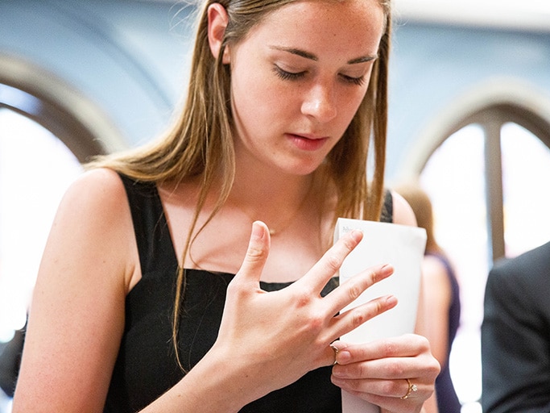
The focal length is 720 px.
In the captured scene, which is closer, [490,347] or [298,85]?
[298,85]

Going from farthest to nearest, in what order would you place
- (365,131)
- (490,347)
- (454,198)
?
(454,198) > (490,347) > (365,131)

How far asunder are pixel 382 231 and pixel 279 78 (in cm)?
31

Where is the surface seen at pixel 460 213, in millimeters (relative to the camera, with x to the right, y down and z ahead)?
(1568, 58, 6119)

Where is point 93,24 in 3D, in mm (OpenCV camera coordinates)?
(-1217, -1220, 4886)

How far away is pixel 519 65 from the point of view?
19.9 ft

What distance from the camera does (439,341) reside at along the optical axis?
291 centimetres

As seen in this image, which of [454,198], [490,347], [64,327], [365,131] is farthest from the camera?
[454,198]

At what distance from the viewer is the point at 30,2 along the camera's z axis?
4.76m

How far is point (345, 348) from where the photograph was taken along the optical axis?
1.09m

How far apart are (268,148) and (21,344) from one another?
0.70m

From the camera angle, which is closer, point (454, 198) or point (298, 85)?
point (298, 85)

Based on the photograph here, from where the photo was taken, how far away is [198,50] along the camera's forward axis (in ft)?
4.48

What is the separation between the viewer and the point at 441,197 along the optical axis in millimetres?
6019

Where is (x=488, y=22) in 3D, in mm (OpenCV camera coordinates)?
(1729, -1485, 5855)

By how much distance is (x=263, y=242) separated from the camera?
104cm

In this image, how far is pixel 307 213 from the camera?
4.78 feet

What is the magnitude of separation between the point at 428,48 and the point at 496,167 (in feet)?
4.07

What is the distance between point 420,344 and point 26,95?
4.30 meters

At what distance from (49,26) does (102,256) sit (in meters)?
4.03

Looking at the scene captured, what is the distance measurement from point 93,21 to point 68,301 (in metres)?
4.09

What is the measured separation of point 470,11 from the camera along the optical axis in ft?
18.4

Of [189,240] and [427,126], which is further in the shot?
[427,126]
